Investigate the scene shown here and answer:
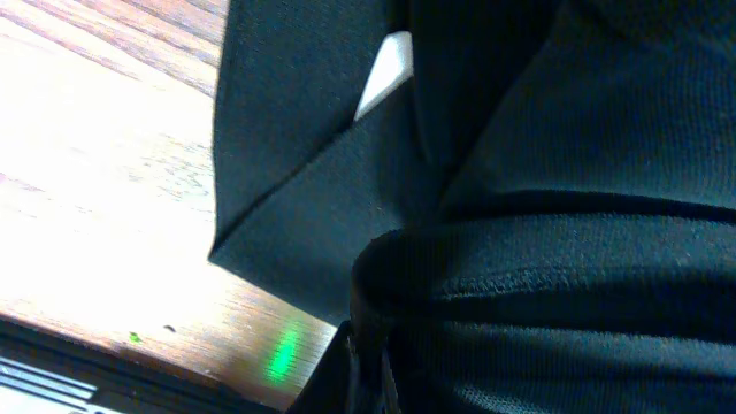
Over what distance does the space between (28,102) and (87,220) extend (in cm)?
5.3

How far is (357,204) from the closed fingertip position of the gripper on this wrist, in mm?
47

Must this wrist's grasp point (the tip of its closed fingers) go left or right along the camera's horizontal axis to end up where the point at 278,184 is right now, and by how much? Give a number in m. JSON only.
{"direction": "left", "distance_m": 0.030}

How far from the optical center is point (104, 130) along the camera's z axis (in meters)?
0.13

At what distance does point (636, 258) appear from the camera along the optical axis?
107 mm

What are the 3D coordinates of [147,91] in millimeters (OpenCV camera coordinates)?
(-69, -36, 114)

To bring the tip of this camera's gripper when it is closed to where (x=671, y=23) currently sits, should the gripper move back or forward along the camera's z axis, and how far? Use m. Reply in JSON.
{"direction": "back", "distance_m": 0.017}

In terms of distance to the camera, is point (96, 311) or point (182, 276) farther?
point (96, 311)

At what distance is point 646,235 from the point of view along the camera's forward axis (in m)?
0.10

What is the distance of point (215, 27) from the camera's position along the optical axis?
0.322 feet

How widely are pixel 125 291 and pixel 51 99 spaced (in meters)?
0.10

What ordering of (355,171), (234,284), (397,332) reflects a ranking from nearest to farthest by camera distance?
(397,332) → (355,171) → (234,284)

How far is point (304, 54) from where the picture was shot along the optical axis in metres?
0.10

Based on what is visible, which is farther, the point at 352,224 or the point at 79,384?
the point at 79,384

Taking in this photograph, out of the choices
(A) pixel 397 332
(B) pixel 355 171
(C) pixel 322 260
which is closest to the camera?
(A) pixel 397 332

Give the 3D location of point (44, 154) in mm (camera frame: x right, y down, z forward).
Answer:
(-123, -20, 139)

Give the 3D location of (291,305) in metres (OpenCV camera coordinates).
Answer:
(-0.036, 0.044, 0.170)

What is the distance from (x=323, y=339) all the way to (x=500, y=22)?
0.508 ft

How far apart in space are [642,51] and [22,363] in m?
0.33

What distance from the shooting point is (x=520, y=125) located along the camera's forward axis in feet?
0.32

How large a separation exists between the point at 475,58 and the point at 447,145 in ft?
0.08

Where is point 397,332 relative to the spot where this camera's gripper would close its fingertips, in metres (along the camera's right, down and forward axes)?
(0.007, -0.005, -0.011)

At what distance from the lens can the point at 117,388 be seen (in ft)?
0.74

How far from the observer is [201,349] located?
212 mm

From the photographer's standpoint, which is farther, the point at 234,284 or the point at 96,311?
the point at 96,311

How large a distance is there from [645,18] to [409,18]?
5.0 cm

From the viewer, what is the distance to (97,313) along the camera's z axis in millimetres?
209
